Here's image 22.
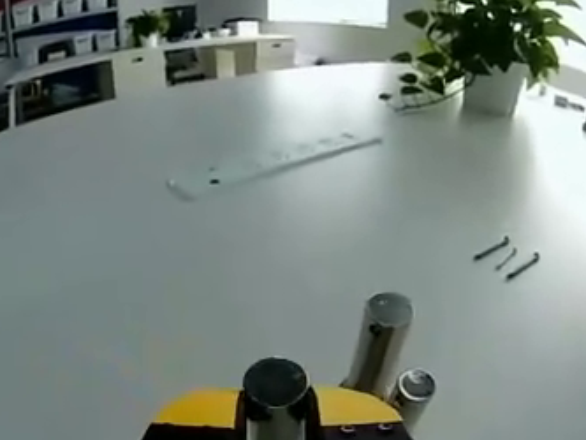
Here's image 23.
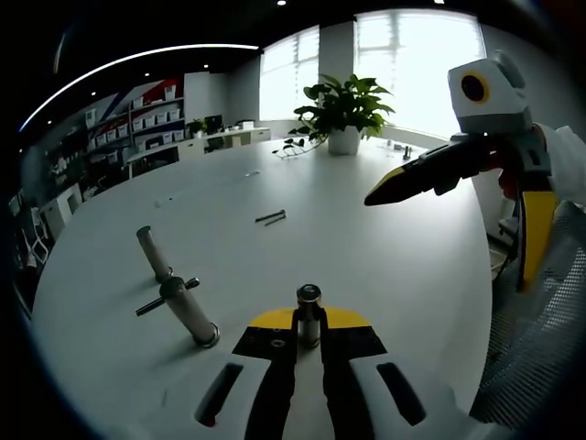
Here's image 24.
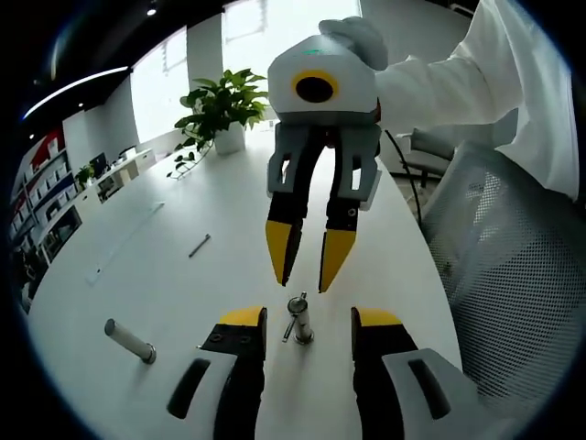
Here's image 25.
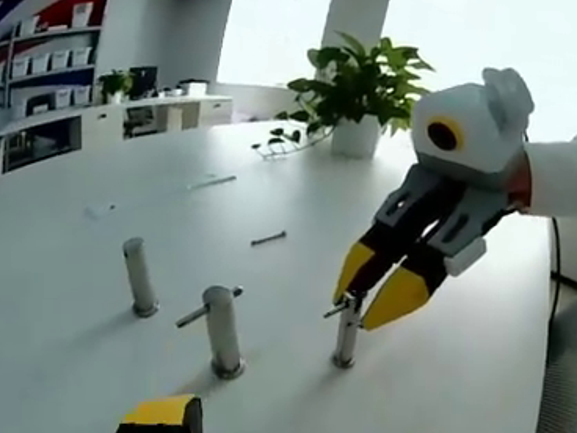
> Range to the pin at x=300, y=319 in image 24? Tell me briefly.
The camera is 12 cm from the pin at x=300, y=319 in image 24.
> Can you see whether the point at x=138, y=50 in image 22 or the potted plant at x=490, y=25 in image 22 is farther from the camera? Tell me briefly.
The point at x=138, y=50 in image 22 is deeper.
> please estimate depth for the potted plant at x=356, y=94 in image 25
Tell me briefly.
Depth: 82 cm.
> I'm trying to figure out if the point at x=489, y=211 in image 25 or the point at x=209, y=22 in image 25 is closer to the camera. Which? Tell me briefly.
Going with the point at x=489, y=211 in image 25.
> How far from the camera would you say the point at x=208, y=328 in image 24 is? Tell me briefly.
Roughly 16 cm from the viewpoint.
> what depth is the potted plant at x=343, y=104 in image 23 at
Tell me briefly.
Maybe 66 cm.
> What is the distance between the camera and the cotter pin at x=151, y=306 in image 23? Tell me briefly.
Its depth is about 8 cm.
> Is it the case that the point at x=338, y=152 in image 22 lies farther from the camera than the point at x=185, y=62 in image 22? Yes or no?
No.
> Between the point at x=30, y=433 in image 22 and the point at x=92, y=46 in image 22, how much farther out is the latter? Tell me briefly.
The point at x=92, y=46 in image 22 is 390 cm farther back.
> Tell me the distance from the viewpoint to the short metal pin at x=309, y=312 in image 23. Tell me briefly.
Somewhere near 11 cm.
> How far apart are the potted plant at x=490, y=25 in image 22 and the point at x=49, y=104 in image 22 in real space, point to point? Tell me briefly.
Approximately 461 cm.
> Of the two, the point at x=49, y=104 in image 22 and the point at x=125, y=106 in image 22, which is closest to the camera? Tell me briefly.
The point at x=125, y=106 in image 22 sits closer.
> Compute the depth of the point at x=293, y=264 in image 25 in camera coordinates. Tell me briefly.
Its depth is about 36 cm.
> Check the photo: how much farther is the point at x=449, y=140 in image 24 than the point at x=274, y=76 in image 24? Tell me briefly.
My estimate is 135 cm.
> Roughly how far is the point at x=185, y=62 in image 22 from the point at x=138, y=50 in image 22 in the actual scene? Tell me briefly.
Close to 174 cm.
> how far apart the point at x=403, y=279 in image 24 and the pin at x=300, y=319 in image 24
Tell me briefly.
Somewhere around 14 cm.
